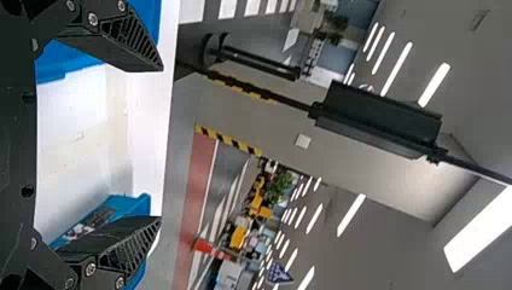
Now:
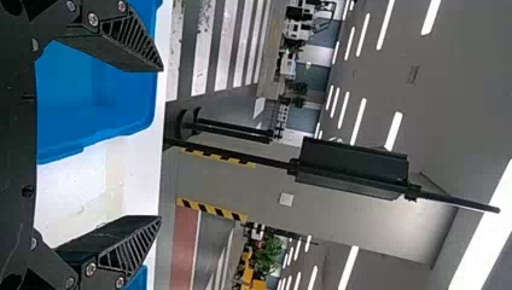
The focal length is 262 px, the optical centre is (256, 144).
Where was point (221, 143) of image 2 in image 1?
[245, 74]
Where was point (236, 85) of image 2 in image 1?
[269, 11]
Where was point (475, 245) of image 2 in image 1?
[486, 215]
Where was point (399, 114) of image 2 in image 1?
[445, 66]
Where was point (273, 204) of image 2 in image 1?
[289, 145]
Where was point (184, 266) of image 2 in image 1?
[198, 186]
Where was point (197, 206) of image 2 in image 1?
[215, 135]
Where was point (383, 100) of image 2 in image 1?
[433, 48]
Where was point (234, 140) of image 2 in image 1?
[259, 73]
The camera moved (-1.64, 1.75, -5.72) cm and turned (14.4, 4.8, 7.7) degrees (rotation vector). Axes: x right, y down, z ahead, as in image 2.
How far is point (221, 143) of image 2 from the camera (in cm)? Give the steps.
In image 1: (245, 74)
Lens distortion: small
Without the rotation = (245, 74) rotated by (-14.4, -4.8, -7.7) degrees = (219, 144)
Shift in x = 219 - 221 = -2 px, too small to triangulate
Depth ~ 285.6 cm
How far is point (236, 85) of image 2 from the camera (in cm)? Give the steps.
In image 1: (269, 11)
Lens distortion: small
Without the rotation = (269, 11) rotated by (-14.4, -4.8, -7.7) degrees = (235, 86)
Shift in x = 235 - 236 = -1 px, too small to triangulate
Depth ~ 448.6 cm
